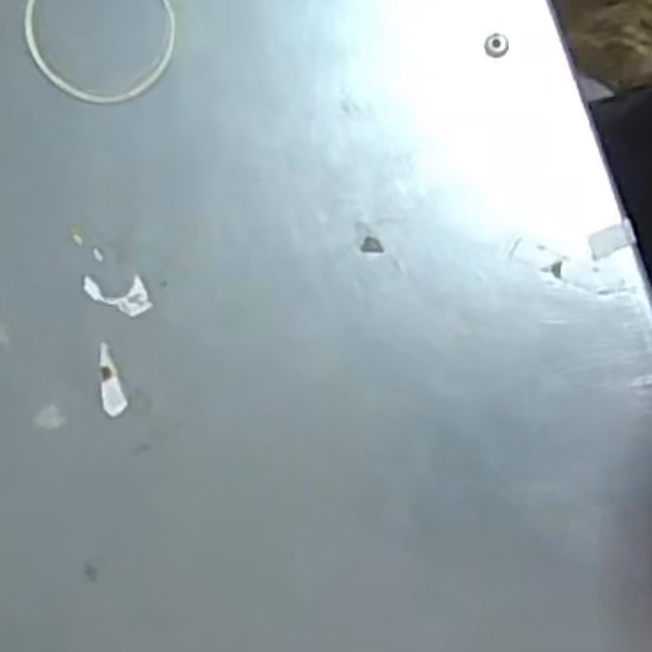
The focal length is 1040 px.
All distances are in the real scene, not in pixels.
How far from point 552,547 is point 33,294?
191mm

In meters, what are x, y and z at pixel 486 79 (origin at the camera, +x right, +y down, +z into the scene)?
(0.056, -0.086, 0.359)

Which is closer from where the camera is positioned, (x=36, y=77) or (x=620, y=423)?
(x=620, y=423)

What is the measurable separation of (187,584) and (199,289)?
9.5cm

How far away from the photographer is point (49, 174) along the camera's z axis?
0.365m

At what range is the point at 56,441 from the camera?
34.8 cm

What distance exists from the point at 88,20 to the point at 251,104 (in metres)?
0.067

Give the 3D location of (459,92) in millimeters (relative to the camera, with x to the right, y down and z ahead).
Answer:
(47, -82, 359)

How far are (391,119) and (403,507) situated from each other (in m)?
0.132

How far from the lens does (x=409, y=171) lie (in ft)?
1.161

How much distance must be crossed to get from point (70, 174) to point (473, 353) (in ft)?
0.497

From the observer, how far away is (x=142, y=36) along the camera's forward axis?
368mm

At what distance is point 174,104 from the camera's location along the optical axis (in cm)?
36.4

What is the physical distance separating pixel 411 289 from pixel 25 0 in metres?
0.174

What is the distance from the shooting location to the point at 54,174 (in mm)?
365

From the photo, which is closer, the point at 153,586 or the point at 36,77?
the point at 153,586

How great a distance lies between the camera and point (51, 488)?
1.131 ft

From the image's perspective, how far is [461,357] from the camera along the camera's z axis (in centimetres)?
34.6

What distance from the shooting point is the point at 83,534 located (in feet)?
1.120

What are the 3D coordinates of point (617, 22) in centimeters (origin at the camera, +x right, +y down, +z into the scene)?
(20.6, -21.5, 71.3)
